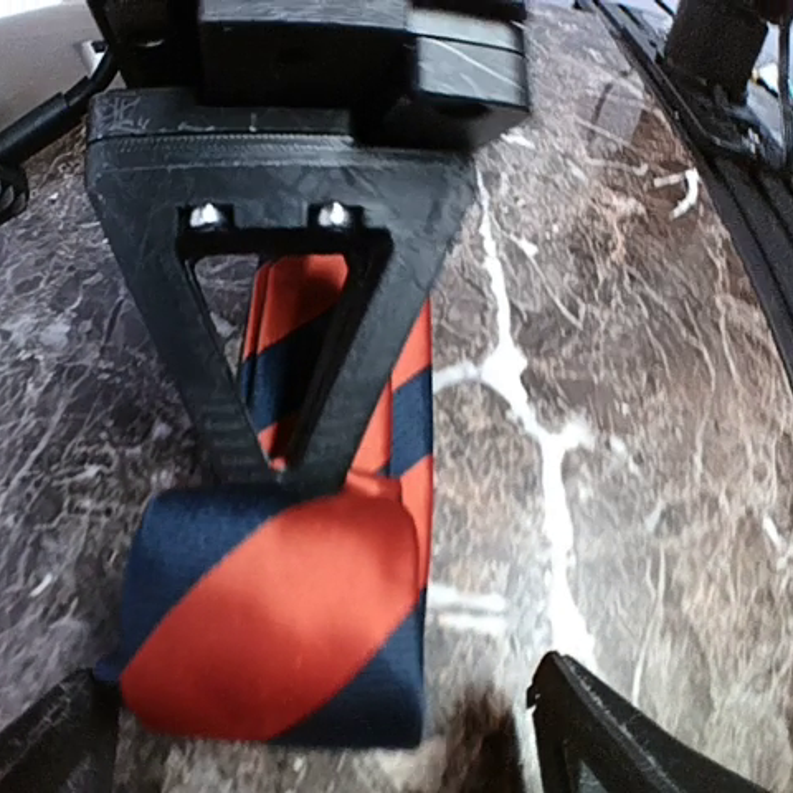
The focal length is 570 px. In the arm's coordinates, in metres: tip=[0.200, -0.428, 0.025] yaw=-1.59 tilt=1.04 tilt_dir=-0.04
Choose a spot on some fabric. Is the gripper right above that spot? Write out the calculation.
Fabric: pixel (273, 607)
Spot straight below the gripper: (326, 699)
Offset right in the image ≈ -0.007 m
Offset up in the image ≈ 0.009 m
Image right, in the arm's axes = (cos(yaw), sin(yaw)) = (cos(-1.59), sin(-1.59)) = (-0.019, -1.000)
Image up, in the arm's axes = (-sin(yaw), cos(yaw)) = (1.000, -0.019)
Move = offset right × image right + offset up × image up = -0.007 × (-0.019, -1.000) + 0.009 × (1.000, -0.019) = (0.009, 0.007) m
New position = tip + move = (0.200, -0.428) + (0.009, 0.007) = (0.209, -0.421) m
Distance to move = √(0.009² + 0.007²) = 0.011 m
Lined up (within 0.02 m)? 0.011 < 0.02, so yes
